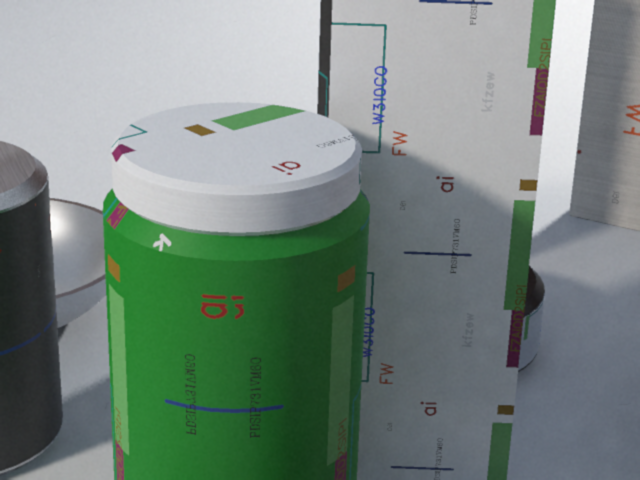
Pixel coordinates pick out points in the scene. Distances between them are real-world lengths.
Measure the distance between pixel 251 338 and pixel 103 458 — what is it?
153mm

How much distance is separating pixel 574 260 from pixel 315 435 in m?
0.309

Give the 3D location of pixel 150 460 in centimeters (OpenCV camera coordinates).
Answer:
(-5.1, 6.6, 39.8)

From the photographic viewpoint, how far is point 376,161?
0.431 m

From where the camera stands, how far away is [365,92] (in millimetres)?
421

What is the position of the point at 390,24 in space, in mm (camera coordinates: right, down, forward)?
(22, -67, 412)

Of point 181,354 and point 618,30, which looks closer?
point 181,354

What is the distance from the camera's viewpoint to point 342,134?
0.397 meters

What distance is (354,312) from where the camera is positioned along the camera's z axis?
15.50 inches

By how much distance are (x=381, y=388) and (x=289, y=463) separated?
0.260 ft

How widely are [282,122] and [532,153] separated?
0.083m

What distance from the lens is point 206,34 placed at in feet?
3.364

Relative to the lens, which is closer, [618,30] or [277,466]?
[277,466]

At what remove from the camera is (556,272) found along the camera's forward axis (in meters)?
0.659

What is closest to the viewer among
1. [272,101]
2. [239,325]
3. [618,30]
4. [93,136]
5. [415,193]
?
[239,325]

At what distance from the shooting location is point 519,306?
45.1 cm

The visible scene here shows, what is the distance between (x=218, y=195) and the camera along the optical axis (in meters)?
0.358
